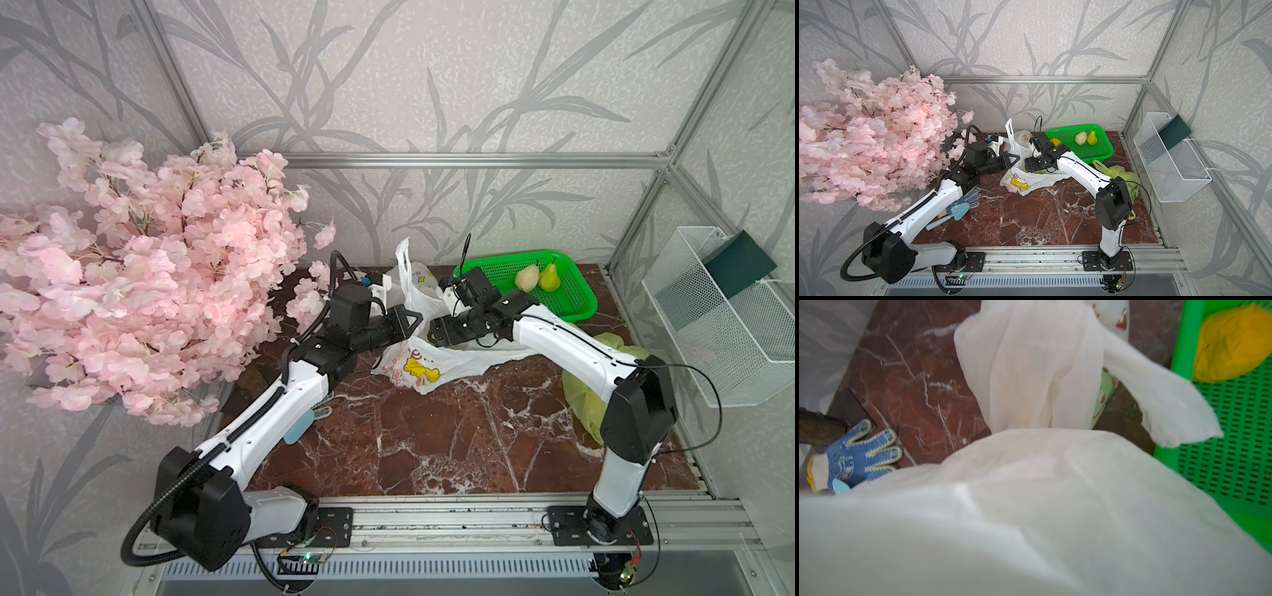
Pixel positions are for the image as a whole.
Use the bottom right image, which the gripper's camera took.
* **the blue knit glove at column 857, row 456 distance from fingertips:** 42.3cm.
